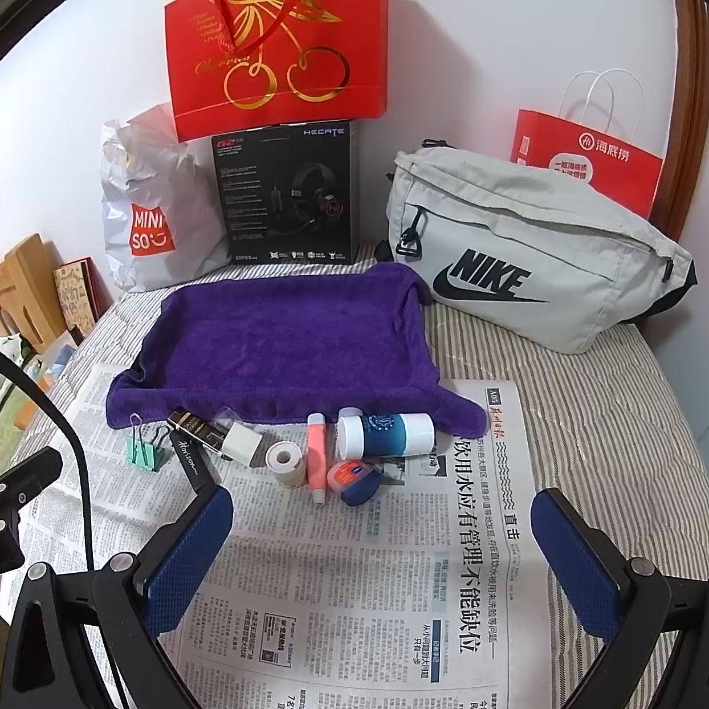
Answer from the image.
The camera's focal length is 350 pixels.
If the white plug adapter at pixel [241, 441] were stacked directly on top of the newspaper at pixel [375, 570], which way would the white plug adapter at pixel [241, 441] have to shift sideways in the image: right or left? Right
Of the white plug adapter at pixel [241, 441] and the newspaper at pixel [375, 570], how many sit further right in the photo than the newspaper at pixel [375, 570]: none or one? None
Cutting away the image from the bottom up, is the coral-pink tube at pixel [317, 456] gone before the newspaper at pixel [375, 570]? No
